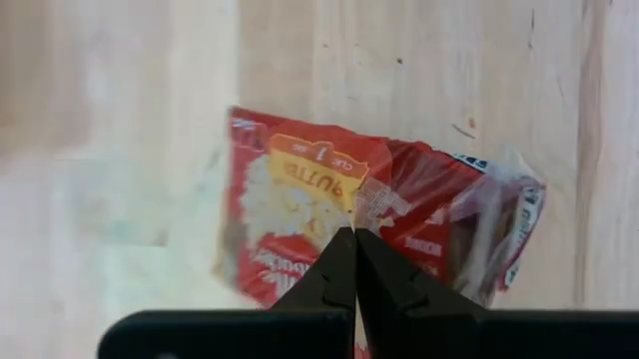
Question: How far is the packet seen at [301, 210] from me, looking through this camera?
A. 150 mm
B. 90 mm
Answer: A. 150 mm

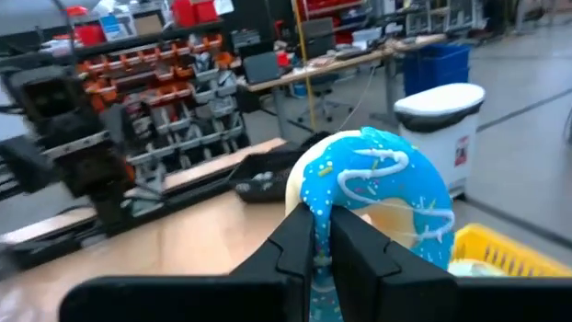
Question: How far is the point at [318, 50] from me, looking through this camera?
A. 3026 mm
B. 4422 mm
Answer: A. 3026 mm

